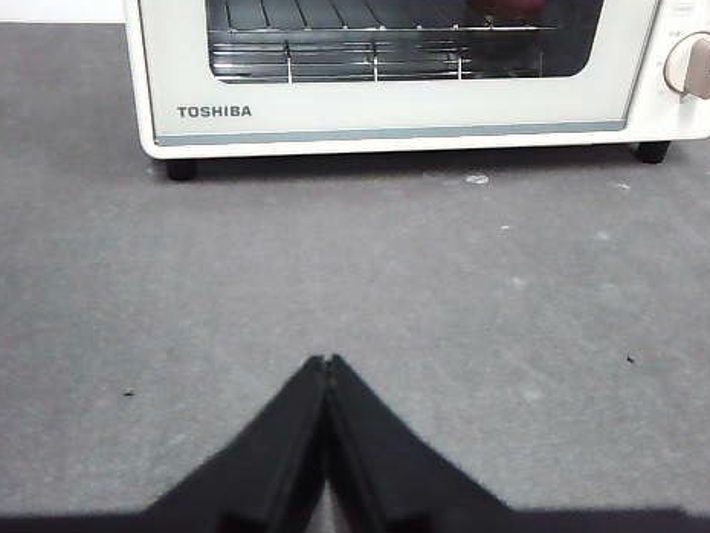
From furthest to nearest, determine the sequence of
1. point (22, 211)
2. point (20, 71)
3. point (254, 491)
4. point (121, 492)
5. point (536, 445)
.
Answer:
point (20, 71), point (22, 211), point (536, 445), point (121, 492), point (254, 491)

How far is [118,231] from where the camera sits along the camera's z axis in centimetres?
38.1

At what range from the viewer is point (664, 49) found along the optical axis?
1.349 feet

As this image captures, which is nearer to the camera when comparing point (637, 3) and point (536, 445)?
point (536, 445)

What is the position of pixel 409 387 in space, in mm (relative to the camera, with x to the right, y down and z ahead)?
(23, 51, 297)

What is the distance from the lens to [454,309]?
34.1 centimetres

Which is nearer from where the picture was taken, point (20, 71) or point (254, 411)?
point (254, 411)

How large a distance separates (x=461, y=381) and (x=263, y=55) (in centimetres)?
20.4

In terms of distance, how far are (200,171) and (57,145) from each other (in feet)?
0.353

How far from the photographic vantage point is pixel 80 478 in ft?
0.821

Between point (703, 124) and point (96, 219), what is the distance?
1.237 ft

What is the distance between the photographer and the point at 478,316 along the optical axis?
338 mm

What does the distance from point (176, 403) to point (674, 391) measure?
0.688 feet

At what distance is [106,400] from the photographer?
28.1cm

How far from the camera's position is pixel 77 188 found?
0.416 metres

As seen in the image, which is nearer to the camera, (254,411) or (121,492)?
(121,492)

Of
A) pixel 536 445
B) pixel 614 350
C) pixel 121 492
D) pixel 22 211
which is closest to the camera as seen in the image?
pixel 121 492

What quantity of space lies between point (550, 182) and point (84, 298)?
294 millimetres

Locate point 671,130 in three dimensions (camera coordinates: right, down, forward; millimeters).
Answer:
(200, -86, 447)

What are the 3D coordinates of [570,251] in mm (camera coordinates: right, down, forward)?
(119, -9, 390)

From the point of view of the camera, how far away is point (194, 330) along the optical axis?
1.042 feet

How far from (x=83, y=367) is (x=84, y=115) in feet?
0.905

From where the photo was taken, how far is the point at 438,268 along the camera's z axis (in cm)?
36.9
